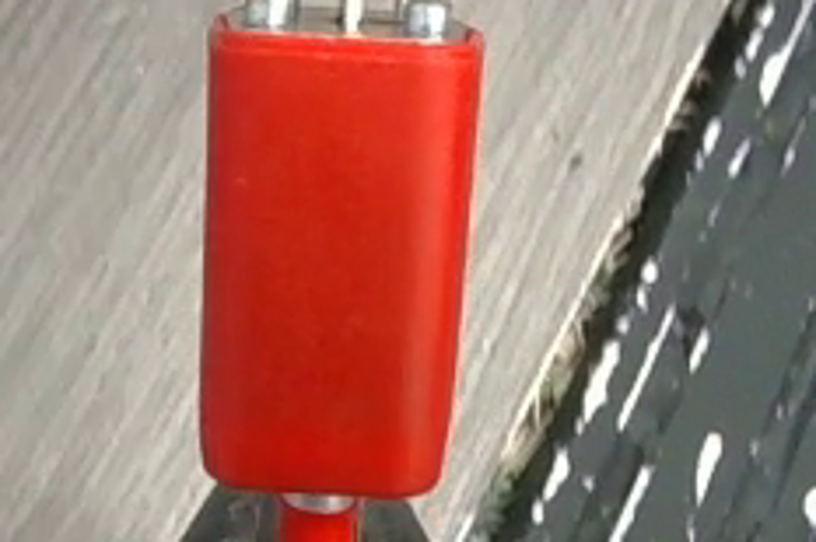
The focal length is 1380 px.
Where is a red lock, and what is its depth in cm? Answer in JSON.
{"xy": [341, 131], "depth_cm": 8.6}
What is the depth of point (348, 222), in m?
0.087
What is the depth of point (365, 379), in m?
0.090
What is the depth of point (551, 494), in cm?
28.0
